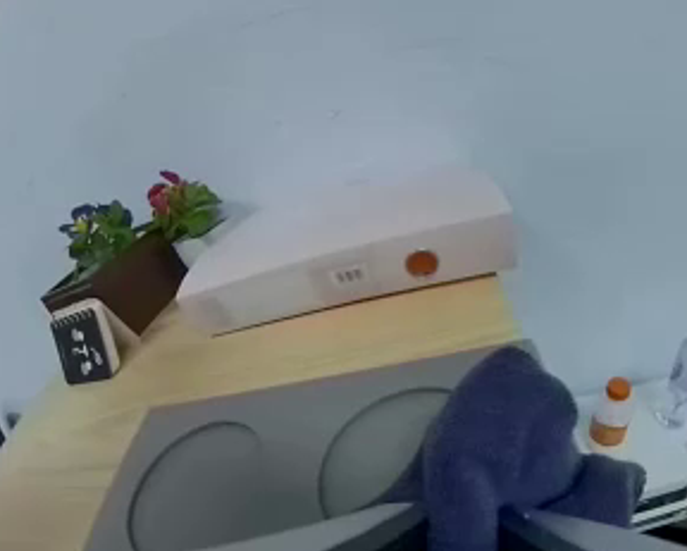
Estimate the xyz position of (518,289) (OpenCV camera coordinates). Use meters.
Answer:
(0.295, 0.019, 0.566)

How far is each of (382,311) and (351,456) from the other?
0.187m

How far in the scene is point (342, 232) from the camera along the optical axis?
1.132 feet

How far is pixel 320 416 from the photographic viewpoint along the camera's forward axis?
0.557 feet

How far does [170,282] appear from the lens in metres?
0.538

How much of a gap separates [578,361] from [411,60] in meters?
0.626

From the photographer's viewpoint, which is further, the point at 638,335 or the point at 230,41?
the point at 638,335

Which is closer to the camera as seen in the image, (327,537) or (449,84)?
(327,537)

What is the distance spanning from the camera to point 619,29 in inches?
14.42

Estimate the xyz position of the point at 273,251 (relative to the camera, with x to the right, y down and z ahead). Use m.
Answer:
(-0.067, -0.023, 0.362)

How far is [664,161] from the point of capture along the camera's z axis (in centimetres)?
42.2

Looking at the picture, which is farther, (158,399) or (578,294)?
(578,294)

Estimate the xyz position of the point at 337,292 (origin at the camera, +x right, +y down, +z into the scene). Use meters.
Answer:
(-0.006, 0.015, 0.335)

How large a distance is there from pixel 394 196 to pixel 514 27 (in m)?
0.291

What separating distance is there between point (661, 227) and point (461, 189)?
435 millimetres

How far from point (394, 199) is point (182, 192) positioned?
0.947ft

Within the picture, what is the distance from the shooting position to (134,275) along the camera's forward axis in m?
0.479

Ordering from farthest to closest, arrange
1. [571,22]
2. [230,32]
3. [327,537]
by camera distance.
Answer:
1. [230,32]
2. [571,22]
3. [327,537]

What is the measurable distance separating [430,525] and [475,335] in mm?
192

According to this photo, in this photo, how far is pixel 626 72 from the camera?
1.272ft

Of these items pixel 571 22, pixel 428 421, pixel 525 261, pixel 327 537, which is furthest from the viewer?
pixel 525 261

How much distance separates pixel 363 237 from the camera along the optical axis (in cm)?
31.9

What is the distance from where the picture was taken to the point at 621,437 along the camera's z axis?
46.0 cm
